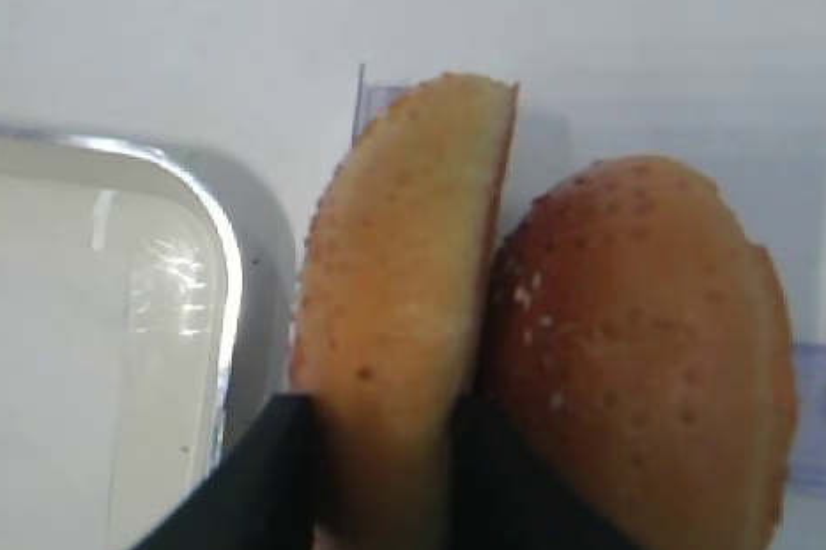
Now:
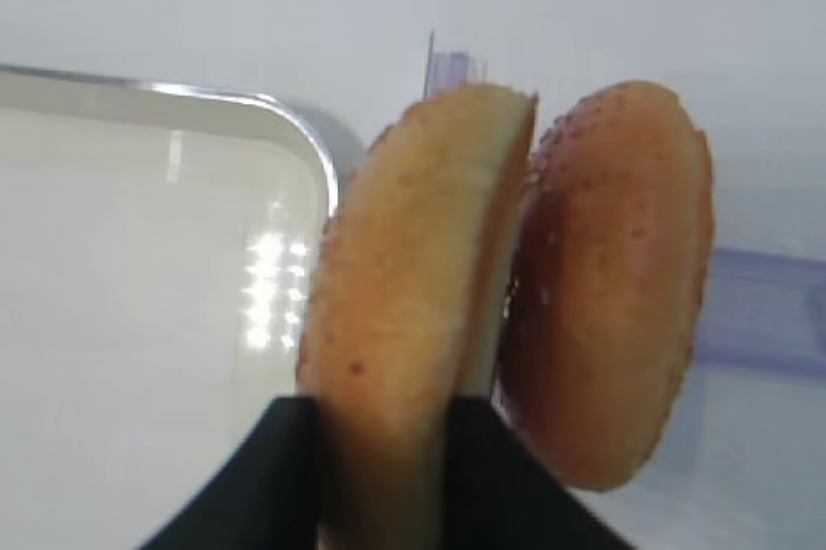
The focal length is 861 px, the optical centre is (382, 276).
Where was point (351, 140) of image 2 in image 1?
[260, 192]
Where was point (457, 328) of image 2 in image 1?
moved
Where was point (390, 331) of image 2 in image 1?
moved
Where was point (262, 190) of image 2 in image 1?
[147, 254]
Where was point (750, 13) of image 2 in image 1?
[757, 39]
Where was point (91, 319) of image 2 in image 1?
out of view
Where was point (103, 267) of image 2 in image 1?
out of view
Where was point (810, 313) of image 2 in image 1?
out of view
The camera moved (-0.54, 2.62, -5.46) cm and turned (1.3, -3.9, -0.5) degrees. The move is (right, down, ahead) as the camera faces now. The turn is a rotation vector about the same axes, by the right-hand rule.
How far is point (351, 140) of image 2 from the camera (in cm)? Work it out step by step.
Match in image 1: (260, 192)
Lens distortion: small
Without the rotation = (260, 192) rotated by (-1.3, 3.9, 0.5) degrees = (320, 211)
Disparity in y = 211 − 140 = 71 px
Pixels from centre = 211 − 276 = -65 px
Depth = (focal length × move down − pixels from centre × move ahead) / disparity = (861 × 2.62 − (-65) × (-5.46)) / 71 = (2255.82 − 354.9) / 71 = 1900.92 / 71 = 26.8 cm
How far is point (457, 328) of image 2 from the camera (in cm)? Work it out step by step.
Match in image 1: it moved, so can't triangulate
Estimated depth ≈ 11.1 cm
